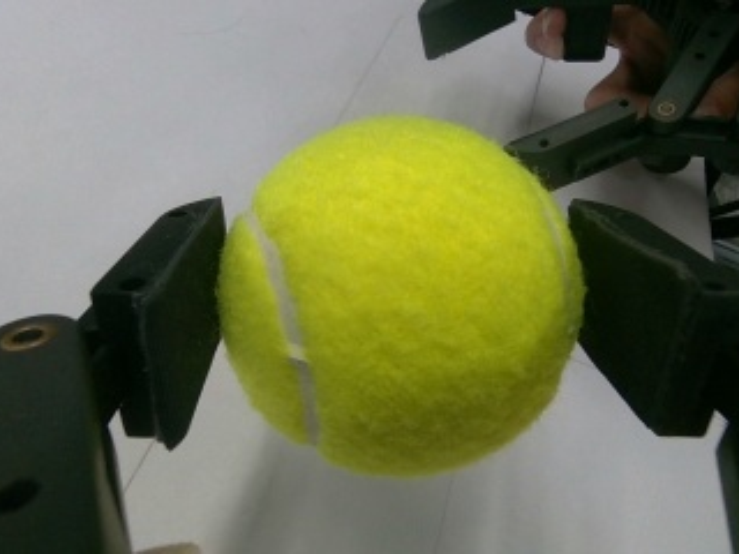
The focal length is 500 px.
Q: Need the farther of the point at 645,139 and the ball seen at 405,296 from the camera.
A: The point at 645,139.
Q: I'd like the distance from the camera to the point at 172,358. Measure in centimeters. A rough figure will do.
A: The point at 172,358 sits about 8 cm away.
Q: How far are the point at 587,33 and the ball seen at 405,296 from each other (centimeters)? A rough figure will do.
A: I'd say 20 cm.
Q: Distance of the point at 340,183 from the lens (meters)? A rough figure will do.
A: About 0.07 m from the camera.
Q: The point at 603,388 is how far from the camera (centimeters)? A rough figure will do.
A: Close to 20 cm.
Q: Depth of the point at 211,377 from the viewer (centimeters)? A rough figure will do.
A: 16 cm, roughly.
